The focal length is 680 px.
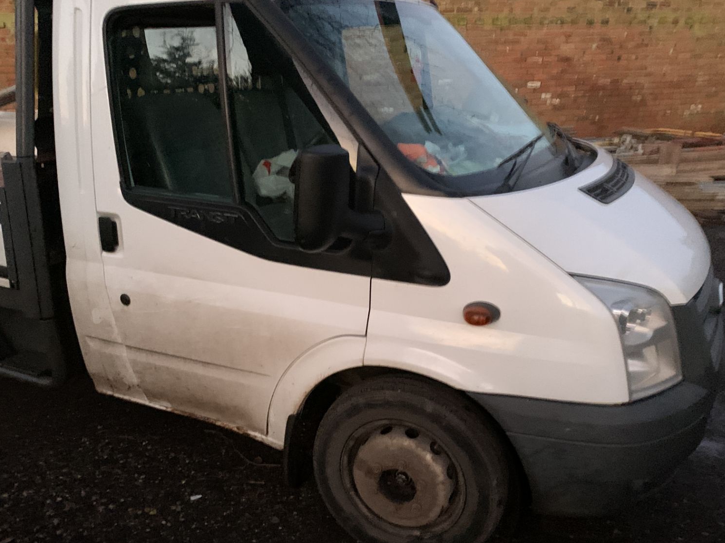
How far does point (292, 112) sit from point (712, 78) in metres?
11.7

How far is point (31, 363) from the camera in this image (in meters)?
3.52

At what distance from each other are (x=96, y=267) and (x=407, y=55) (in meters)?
1.66

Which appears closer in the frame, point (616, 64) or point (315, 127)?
point (315, 127)

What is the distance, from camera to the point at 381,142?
2.41 m

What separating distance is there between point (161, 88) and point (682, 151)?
26.2ft

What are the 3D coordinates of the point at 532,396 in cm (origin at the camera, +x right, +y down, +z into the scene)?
(58, 43, 233)

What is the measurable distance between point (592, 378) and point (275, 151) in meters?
1.41

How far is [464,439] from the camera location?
2421mm

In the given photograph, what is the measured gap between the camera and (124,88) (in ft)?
9.28

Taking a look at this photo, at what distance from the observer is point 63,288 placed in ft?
10.5

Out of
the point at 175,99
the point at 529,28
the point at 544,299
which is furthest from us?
the point at 529,28

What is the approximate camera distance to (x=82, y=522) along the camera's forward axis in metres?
2.94

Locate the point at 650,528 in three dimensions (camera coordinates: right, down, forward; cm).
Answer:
(125, 111, 293)

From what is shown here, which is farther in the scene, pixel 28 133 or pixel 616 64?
pixel 616 64

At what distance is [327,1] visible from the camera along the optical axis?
280 cm

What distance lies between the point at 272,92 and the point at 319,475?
154 cm

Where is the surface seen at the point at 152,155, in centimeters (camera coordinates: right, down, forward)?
(-89, -49, 285)

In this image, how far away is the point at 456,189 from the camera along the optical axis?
2.41 m

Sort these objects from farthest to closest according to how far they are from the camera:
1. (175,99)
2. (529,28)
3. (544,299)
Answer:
(529,28), (175,99), (544,299)

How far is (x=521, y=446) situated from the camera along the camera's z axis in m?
2.38

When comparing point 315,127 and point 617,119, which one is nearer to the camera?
point 315,127

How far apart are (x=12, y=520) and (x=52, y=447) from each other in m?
0.59
